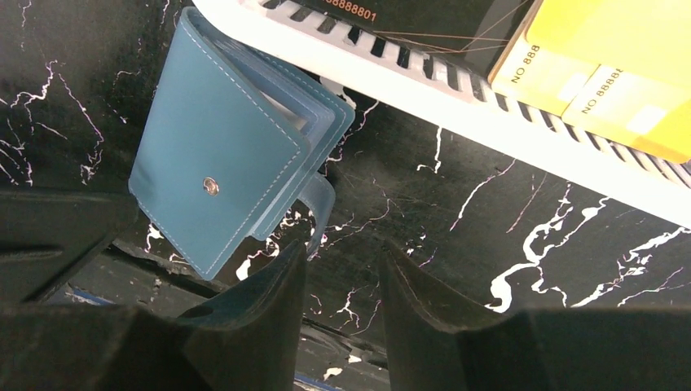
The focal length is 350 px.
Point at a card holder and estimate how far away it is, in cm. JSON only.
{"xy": [248, 124], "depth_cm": 13.2}
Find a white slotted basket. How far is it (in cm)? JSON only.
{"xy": [450, 97], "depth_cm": 11.1}
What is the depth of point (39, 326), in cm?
3.3
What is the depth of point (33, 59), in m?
0.169
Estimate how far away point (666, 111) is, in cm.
12.4
